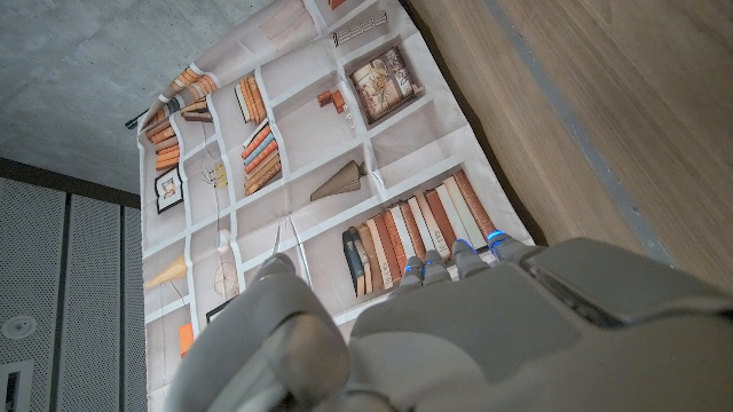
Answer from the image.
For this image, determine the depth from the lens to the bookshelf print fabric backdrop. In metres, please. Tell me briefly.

About 0.633 meters.

